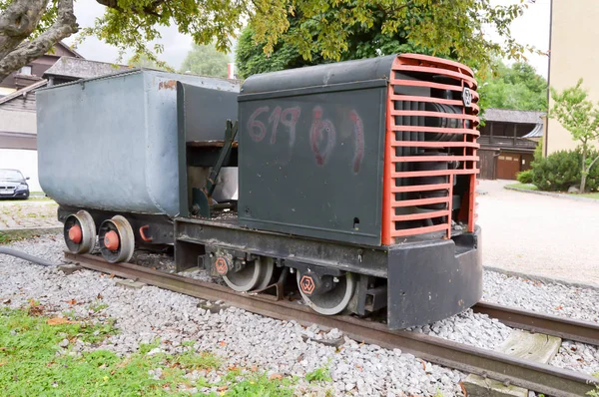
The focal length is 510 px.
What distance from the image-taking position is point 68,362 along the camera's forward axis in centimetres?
396

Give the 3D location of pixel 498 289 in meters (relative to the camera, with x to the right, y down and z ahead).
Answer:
(2.47, 1.13, 6.38)

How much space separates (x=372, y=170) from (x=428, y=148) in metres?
0.93

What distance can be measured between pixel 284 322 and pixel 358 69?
251 cm

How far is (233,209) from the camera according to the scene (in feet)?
23.2

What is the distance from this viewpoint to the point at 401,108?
4.34 metres

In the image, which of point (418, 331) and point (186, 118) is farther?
point (186, 118)

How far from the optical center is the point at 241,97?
5254 mm

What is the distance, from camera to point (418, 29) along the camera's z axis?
30.7 ft

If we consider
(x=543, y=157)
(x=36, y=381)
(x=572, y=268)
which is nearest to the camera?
(x=36, y=381)

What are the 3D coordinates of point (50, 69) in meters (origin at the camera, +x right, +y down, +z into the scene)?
(-14.79, -7.67, 30.53)

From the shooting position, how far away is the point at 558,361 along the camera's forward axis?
4.26 m

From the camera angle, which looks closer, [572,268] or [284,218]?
[284,218]

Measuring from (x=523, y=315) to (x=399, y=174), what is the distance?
2.07m

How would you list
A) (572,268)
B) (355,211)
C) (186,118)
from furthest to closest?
(572,268) → (186,118) → (355,211)

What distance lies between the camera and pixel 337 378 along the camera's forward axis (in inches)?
152

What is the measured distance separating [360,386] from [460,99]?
109 inches

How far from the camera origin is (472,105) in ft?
16.3

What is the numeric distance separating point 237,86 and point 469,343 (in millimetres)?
4779

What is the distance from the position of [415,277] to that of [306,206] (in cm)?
117

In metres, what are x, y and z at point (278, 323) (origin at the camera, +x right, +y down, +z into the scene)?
(-0.21, 1.23, 5.07)

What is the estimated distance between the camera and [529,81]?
237 feet
